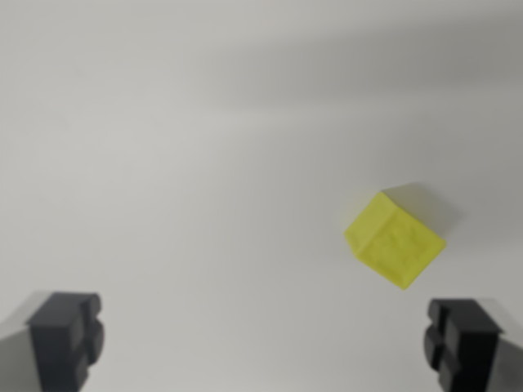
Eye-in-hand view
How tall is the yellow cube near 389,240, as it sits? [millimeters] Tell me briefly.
It's 54 millimeters tall.

